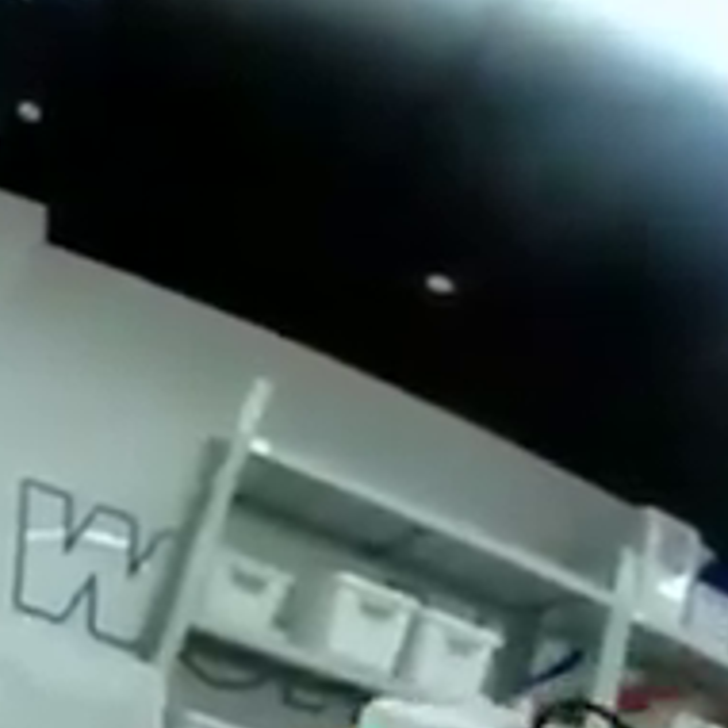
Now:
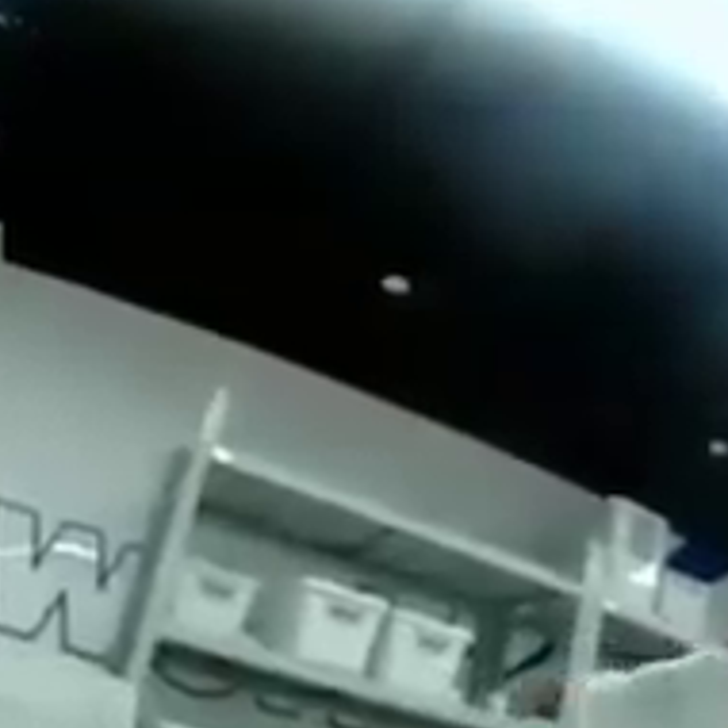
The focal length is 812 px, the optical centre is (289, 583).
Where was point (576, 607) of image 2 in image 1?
[606, 616]
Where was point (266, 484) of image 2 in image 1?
[302, 478]
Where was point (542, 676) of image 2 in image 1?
[569, 683]
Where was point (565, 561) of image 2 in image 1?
[596, 569]
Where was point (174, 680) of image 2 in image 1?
[201, 670]
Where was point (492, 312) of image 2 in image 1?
[534, 316]
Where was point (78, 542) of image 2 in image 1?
[110, 528]
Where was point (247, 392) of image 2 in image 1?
[285, 385]
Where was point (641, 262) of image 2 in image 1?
[686, 273]
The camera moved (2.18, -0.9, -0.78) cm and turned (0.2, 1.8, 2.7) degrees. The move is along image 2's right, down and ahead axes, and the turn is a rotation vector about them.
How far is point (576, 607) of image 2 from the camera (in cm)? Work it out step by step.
Match in image 1: (606, 616)
Lens distortion: too large to triangulate
Estimated depth ≈ 306.9 cm
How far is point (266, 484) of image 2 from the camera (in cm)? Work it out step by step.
Match in image 1: (302, 478)
Lens distortion: small
Corrected for the turn = (302, 478) rotated by (-0.2, -1.8, -2.7) degrees = (272, 481)
Disparity in x = 272 - 266 = 6 px, too small to triangulate
Estimated depth ≈ 276.5 cm
